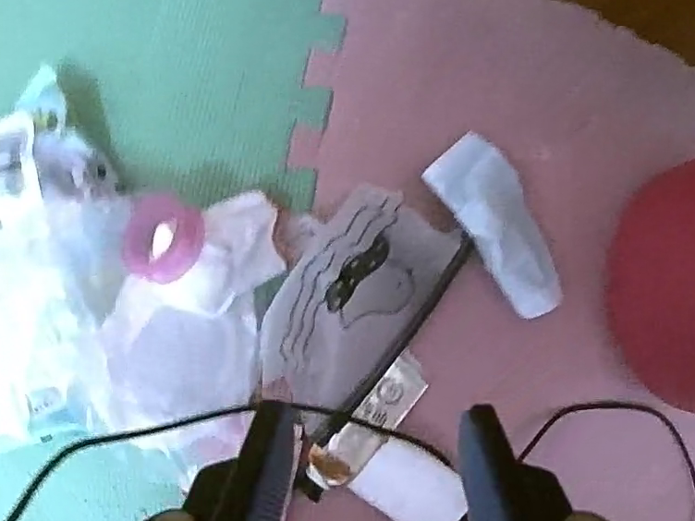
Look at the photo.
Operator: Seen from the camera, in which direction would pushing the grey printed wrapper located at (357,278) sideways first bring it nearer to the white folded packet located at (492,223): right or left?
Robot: Right.
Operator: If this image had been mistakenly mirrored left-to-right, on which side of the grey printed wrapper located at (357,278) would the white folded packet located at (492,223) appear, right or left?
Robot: Left.
